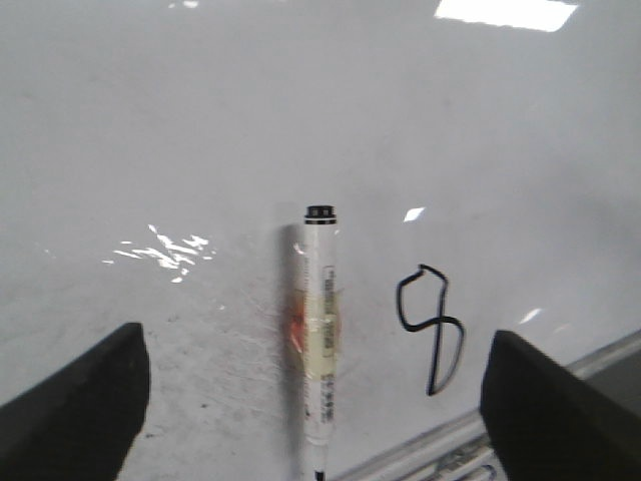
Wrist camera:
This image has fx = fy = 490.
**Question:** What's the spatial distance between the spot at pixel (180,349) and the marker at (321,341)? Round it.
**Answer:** About 7cm.

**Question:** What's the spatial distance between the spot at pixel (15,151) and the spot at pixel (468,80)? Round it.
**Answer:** About 26cm.

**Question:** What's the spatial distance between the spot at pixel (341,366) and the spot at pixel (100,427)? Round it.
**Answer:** About 20cm.

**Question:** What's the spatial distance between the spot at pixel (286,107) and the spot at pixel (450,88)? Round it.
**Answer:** About 12cm.

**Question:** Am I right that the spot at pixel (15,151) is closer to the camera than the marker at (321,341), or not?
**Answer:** Yes

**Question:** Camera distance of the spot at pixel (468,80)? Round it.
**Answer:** I'd say 33cm.

